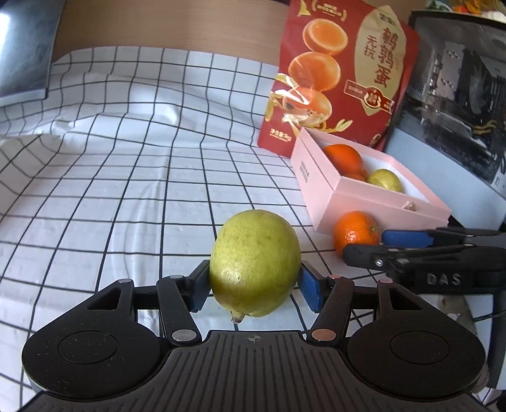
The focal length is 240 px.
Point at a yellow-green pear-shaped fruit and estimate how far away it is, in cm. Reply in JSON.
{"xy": [255, 256], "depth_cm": 11.7}
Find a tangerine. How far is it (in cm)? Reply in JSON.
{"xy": [355, 226], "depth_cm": 20.4}
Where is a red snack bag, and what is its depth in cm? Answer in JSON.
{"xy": [347, 56], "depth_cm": 32.3}
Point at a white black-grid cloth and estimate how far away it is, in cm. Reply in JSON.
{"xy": [123, 175], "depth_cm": 25.9}
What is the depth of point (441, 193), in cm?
32.7
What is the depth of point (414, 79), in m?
0.38
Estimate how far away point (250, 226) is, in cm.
12.8
